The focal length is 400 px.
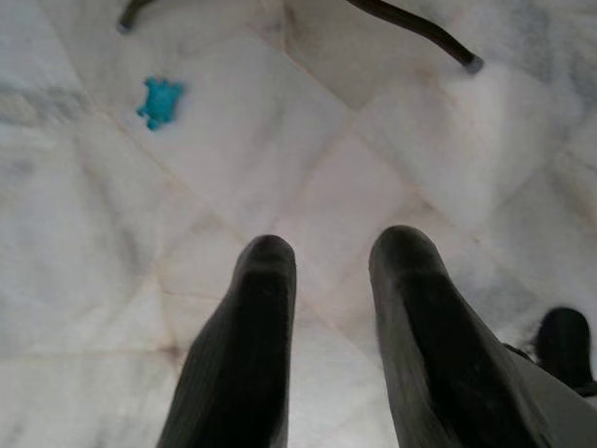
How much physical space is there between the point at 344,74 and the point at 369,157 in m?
0.15

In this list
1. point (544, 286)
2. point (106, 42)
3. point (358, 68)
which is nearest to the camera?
point (544, 286)

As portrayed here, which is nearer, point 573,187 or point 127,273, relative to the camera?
point 573,187

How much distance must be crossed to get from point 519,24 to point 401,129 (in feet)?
0.83

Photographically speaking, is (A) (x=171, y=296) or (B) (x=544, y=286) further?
(A) (x=171, y=296)

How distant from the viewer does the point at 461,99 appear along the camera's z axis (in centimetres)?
63.5

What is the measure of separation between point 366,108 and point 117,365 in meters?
0.61

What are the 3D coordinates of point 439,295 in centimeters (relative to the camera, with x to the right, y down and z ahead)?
(2.4, 1.2, 6.7)

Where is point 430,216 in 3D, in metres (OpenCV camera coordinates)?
(0.210, -0.012, 0.628)

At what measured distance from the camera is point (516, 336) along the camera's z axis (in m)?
0.59

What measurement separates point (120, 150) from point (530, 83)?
0.70m

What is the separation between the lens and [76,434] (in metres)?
0.69

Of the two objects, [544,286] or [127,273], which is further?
[127,273]

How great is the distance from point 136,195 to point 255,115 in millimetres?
253

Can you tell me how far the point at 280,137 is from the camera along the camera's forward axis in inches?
26.64

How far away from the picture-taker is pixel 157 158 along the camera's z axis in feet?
2.32

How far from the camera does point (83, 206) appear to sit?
0.73 metres

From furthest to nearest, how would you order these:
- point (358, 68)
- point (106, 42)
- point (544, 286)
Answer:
1. point (106, 42)
2. point (358, 68)
3. point (544, 286)

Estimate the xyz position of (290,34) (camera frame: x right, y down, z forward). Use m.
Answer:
(-0.013, -0.328, 0.691)

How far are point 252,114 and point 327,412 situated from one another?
20.03 inches

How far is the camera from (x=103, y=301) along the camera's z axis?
705mm

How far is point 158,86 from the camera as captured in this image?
697 mm

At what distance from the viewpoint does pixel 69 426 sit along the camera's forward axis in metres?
0.70
